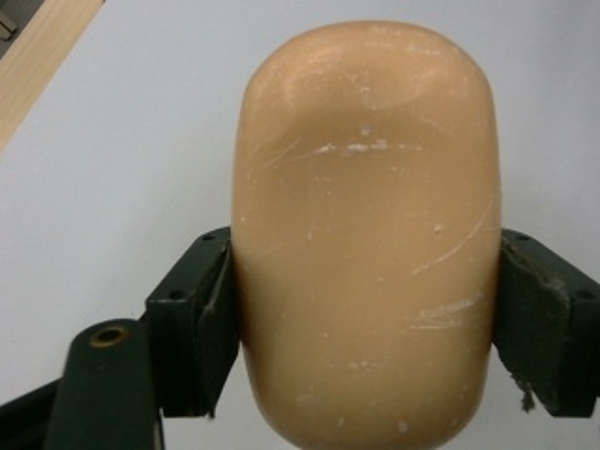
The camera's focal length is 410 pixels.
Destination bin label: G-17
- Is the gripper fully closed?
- No, it's open around an object.
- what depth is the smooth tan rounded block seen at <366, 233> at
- 7.8 centimetres
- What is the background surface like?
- A plain, pale grey-white surface.
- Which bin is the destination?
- The destination bin is G-17.
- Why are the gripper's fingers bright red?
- They're not red; they're dark, nearly black.
